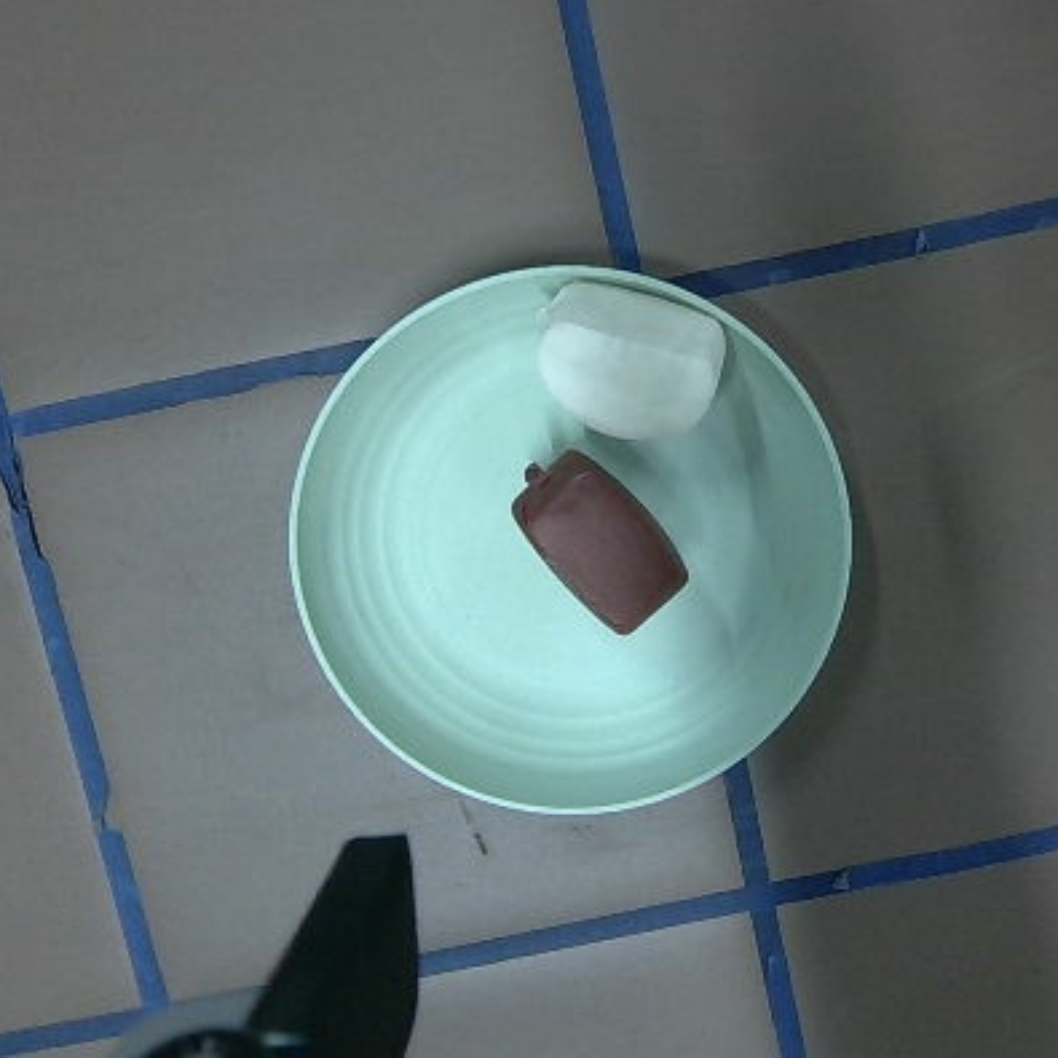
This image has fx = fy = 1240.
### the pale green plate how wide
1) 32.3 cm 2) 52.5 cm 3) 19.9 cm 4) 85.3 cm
3) 19.9 cm

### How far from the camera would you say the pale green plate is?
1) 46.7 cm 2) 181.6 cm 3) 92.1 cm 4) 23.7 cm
1) 46.7 cm

